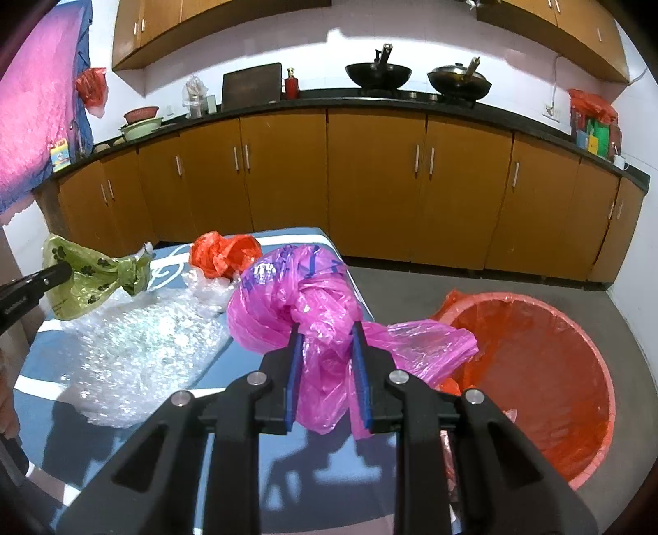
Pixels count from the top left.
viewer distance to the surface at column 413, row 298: 102.1 centimeters
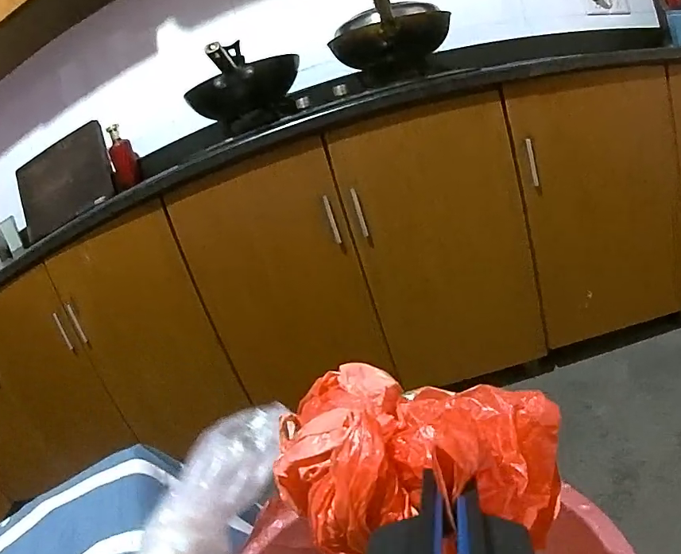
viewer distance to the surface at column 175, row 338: 113.9 centimeters
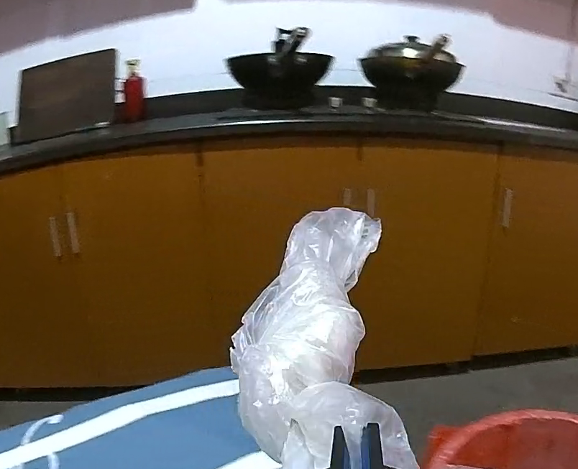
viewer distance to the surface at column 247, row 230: 109.4 centimeters
